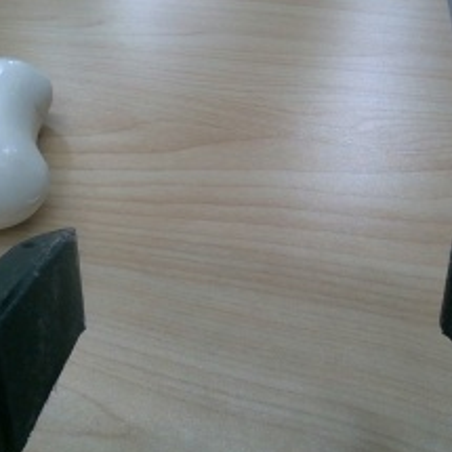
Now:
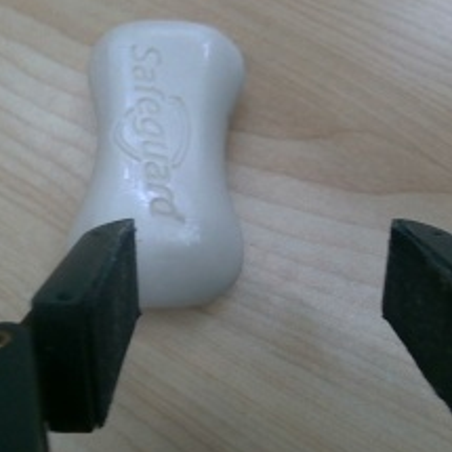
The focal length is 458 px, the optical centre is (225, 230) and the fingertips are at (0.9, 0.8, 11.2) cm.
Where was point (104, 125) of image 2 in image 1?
out of view
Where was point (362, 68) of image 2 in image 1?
[155, 91]
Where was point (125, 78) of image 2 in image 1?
out of view
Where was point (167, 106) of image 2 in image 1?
out of view
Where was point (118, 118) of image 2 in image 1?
out of view
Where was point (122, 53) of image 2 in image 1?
out of view
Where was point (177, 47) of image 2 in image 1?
out of view
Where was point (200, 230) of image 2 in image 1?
[1, 147]
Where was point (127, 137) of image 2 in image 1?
out of view
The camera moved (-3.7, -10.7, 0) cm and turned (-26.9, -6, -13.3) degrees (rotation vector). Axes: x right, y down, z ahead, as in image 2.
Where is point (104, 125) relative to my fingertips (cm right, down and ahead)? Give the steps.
In image 1: out of view, so can't triangulate
Depth ≈ 13.4 cm
Right of the camera = (x - centre x) * depth / focal length = (104 - 225) * 13.4 / 458 = -3.5 cm
Down from the camera = (y - centre y) * depth / focal length = (125 - 230) * 13.4 / 458 = -3.1 cm
From the fingertips = (right, down, depth) - fingertips = (-3.5, -3.1, 13.4) - (0.9, 0.8, 11.2) = (-4.4, -3.9, 2.2) cm
Between the fingers? no
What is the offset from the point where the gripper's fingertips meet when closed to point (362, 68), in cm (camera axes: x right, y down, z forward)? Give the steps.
In image 1: (155, 91)
Lens distortion: small
Without the rotation = (155, 91) rotated by (26.9, 6, 13.3) degrees = (264, -217)
Shift in y = -217 - 68 = -285 px
Pixels from centre = -217 - 230 = -447 px
Depth = (focal length * move down - pixels from centre * move ahead) / shift = (458 * (-10.7) - (-447) * 0) / (-285) = (-4900.6 - 0) / (-285) = -4900.6 / (-285) = 17.2 cm
Right of the camera = (x - centre x) * depth / focal length = (362 - 225) * 17.2 / 458 = 5.1 cm
Down from the camera = (y - centre y) * depth / focal length = (68 - 230) * 17.2 / 458 = -6.1 cm
From the fingertips = (right, down, depth) - fingertips = (5.1, -6.1, 17.2) - (0.9, 0.8, 11.2) = (4.2, -6.9, 6.0) cm
Between the fingers? no
